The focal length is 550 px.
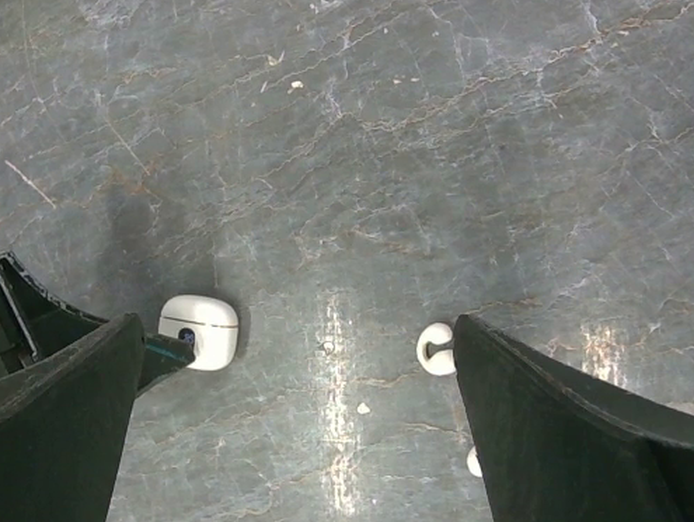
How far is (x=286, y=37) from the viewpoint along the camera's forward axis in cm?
34.9

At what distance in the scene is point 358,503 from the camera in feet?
1.052

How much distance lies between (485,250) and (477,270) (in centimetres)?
1.2

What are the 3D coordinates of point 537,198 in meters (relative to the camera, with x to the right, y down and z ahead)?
(0.101, -0.033, 0.300)

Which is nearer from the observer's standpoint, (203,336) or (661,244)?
(661,244)

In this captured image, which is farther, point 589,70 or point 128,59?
point 128,59

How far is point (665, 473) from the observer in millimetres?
67

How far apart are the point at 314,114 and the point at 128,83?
0.151m

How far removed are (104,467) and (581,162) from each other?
0.268 m

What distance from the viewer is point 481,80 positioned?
31.2 cm

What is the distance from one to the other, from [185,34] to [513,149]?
236mm

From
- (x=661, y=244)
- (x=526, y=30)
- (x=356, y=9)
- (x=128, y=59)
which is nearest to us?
(x=661, y=244)

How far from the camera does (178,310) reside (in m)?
0.338

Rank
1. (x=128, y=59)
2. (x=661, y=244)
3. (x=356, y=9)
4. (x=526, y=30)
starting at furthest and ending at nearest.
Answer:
(x=128, y=59)
(x=356, y=9)
(x=526, y=30)
(x=661, y=244)

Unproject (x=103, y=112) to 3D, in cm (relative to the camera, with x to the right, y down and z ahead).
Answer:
(-18.1, -11.0, 39.1)

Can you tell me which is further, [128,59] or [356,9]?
[128,59]

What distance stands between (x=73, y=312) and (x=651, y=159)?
0.992 ft

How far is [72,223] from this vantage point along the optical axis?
39.5cm

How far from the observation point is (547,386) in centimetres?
9.7

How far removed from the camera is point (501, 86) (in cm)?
30.8

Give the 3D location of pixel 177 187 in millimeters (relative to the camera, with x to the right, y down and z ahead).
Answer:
(-117, -50, 368)

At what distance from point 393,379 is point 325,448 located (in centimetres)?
5.9

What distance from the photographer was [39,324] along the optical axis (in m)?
0.261
